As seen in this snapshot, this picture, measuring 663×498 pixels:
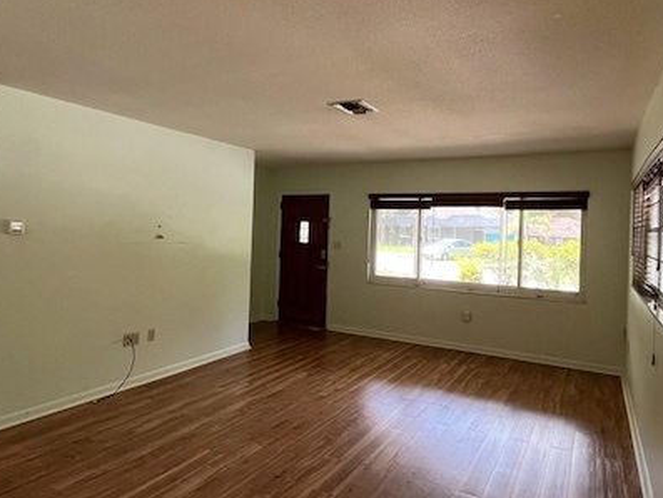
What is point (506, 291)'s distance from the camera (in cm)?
519

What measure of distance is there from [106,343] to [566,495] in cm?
369

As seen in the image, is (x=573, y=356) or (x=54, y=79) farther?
(x=573, y=356)

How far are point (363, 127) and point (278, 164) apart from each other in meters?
2.99

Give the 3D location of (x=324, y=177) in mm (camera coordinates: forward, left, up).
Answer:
(6563, 68, 1092)

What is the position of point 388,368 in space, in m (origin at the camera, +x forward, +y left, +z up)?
(4.85, -0.65, -1.30)

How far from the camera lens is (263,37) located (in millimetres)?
2144

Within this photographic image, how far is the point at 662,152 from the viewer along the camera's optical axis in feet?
7.41

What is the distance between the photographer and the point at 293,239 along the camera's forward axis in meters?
6.98

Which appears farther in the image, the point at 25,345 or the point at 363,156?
the point at 363,156

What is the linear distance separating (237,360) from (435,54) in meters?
4.01

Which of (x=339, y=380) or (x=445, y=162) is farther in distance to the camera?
(x=445, y=162)

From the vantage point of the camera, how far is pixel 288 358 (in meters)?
5.20

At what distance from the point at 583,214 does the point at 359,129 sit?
109 inches

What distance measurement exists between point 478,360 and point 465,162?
2.44 metres

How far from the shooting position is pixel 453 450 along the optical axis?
10.0 feet

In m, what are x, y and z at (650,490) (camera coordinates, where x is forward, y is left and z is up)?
(2.32, -1.75, -1.31)

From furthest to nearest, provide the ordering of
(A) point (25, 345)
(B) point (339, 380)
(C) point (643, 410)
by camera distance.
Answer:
(B) point (339, 380), (A) point (25, 345), (C) point (643, 410)

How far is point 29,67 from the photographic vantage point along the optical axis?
9.18ft

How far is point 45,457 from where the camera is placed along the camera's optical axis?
298 cm

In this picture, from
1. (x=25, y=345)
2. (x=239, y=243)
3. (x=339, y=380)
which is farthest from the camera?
(x=239, y=243)

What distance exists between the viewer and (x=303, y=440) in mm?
3183

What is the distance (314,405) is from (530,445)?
172cm
